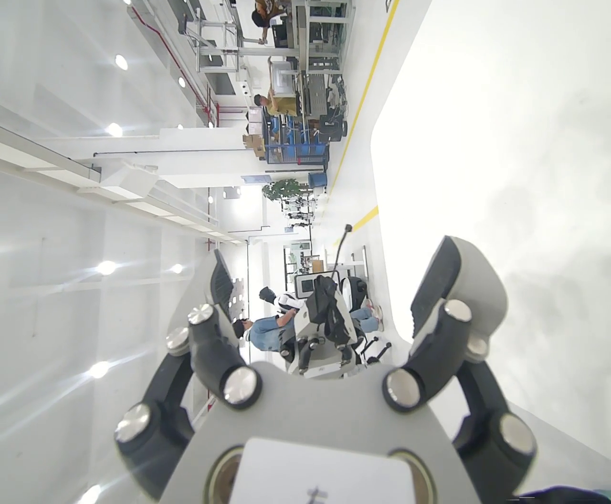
The camera sees the spot at pixel [162, 259] at a depth of 5.67 metres.
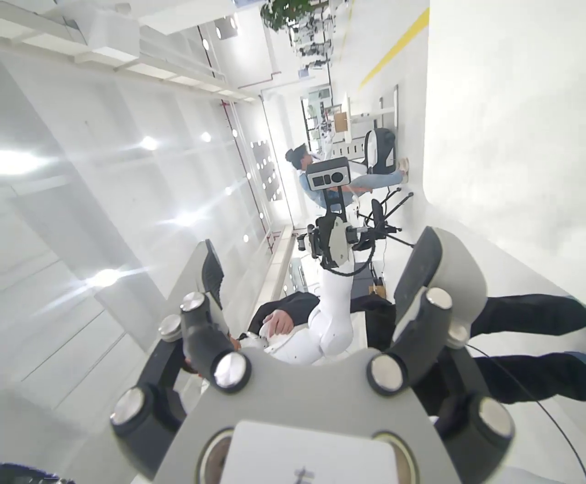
The camera sees the spot at pixel [118, 383] at a depth of 3.73 metres.
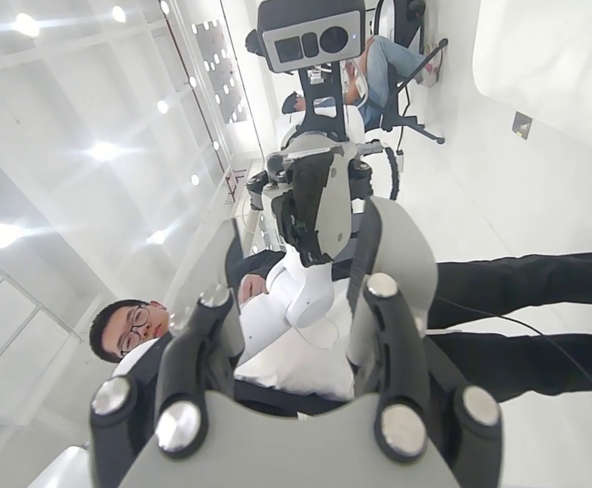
The camera sees the spot at pixel [108, 259] at a depth of 4.60 metres.
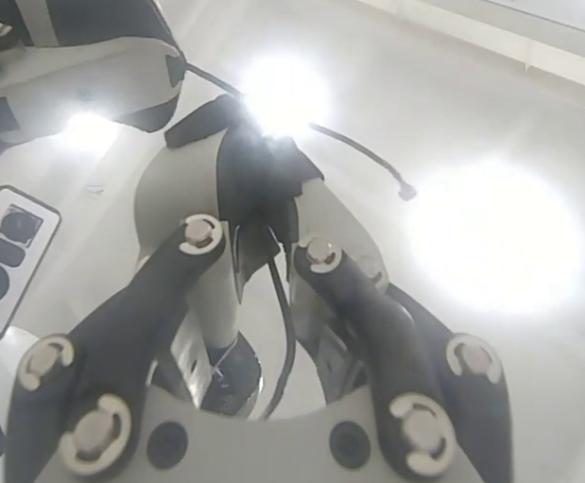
The camera sees the spot at pixel [394, 59] at a depth of 2.84 metres.
